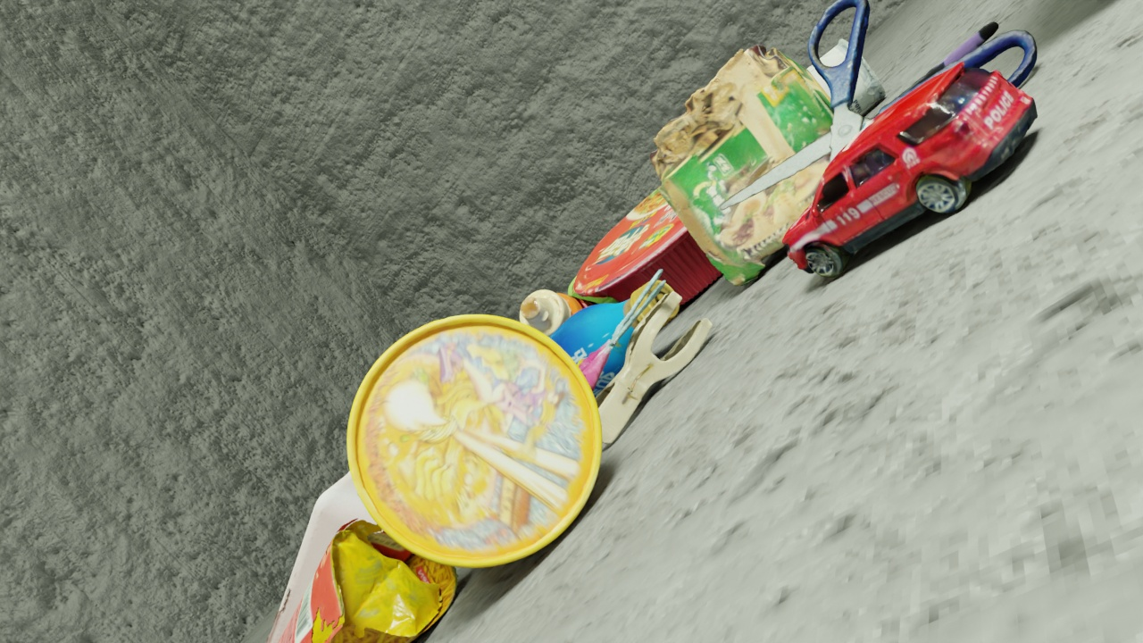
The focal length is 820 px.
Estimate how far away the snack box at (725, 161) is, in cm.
54.6
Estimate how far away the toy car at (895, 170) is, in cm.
34.8
